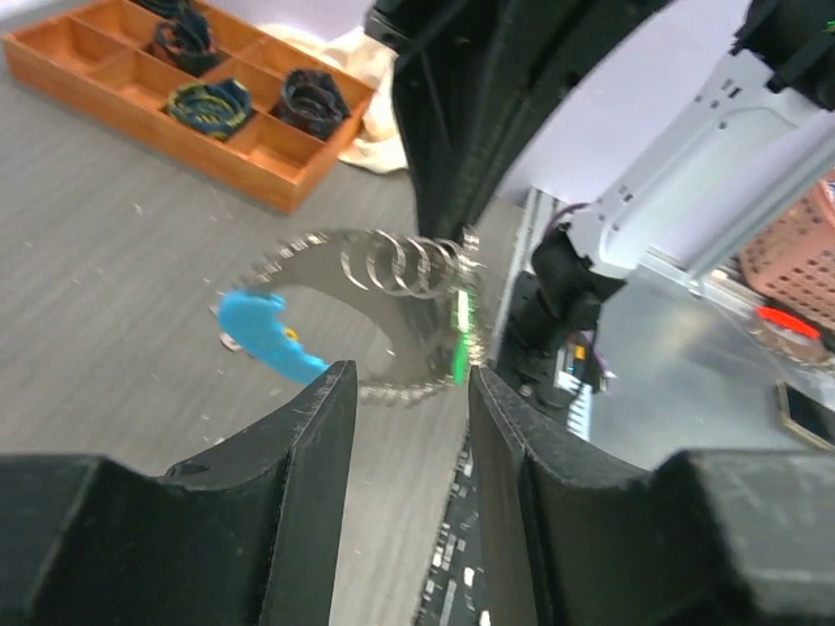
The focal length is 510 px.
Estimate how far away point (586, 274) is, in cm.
47.1
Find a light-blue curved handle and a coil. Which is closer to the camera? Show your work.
Light-blue curved handle: pixel (248, 316), depth ≈ 21.7 cm
Coil: pixel (405, 266), depth ≈ 19.3 cm
Depths: 19.3 < 21.7
Closer to the camera: coil
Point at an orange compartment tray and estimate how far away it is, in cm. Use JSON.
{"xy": [88, 58], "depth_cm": 61.8}
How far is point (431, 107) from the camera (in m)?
0.214
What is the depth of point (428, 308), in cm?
20.2
